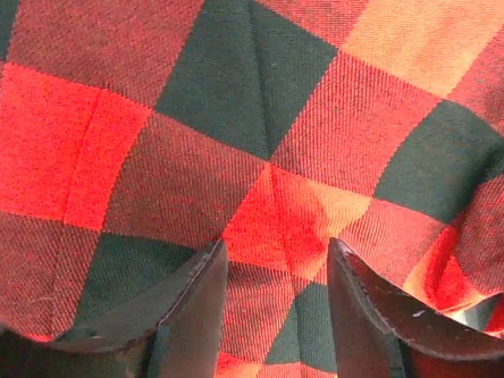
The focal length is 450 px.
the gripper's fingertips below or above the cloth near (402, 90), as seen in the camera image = below
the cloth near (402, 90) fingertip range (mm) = 66
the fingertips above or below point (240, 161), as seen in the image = below
